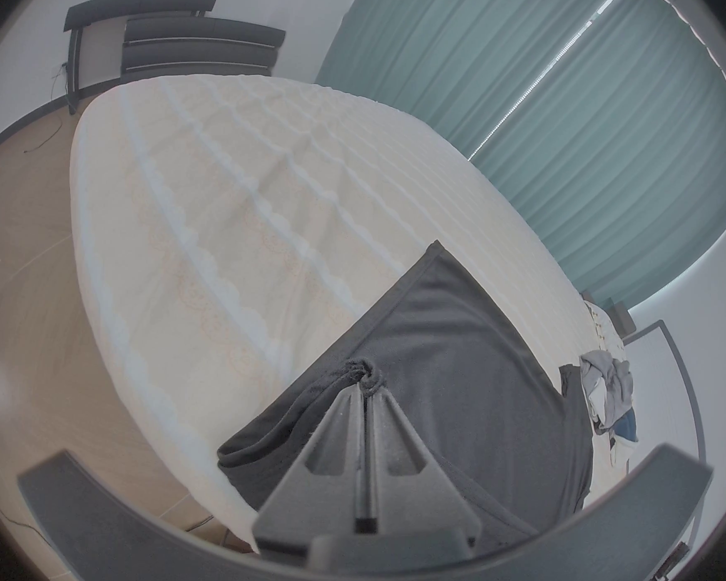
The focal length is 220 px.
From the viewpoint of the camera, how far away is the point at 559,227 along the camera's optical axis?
1.13m

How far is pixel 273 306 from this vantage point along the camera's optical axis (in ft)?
0.48

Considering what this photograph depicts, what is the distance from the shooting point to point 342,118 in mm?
403

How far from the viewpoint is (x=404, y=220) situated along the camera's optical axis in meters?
0.29

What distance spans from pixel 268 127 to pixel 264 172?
0.415 ft

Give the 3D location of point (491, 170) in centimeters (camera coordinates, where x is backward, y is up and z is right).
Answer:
(-122.9, 81.6, 89.1)

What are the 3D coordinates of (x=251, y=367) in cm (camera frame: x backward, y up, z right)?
(-12.2, -4.8, -6.9)

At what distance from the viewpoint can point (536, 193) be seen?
111.9 centimetres

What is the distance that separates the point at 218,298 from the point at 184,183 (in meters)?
0.12

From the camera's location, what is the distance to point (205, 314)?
0.12 meters

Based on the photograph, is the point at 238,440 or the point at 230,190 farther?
the point at 230,190

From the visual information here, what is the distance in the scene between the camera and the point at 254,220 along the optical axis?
0.17 m

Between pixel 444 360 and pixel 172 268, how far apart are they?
23.2 cm

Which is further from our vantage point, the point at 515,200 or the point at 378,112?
the point at 515,200

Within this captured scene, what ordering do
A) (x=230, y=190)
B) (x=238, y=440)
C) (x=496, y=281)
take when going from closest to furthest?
(x=238, y=440) < (x=230, y=190) < (x=496, y=281)

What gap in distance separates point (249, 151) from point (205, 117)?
10.6 centimetres

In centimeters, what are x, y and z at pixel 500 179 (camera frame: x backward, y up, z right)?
(-122.1, 75.6, 95.1)

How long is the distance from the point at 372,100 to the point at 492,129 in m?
0.97

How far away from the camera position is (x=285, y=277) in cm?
16.3

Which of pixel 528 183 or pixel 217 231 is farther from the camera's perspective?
pixel 528 183

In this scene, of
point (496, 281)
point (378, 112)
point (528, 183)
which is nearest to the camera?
point (496, 281)

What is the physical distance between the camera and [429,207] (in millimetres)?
356

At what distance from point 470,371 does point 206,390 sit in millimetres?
220
